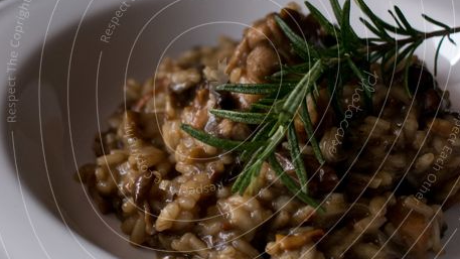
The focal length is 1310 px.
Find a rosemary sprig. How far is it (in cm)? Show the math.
Pixel: (309, 84)
Opposite edges: (233, 186), (426, 15)
Size in the image = √((426 - 233)² + (186 - 15)²) = 258 px
Actual size ≈ 7.5 cm
Depth = focal length · actual size / size in the image = 1310 · 7.5 / 258 = 38.1 cm
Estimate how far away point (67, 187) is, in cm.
42.0
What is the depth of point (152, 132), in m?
0.42
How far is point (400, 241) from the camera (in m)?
0.38
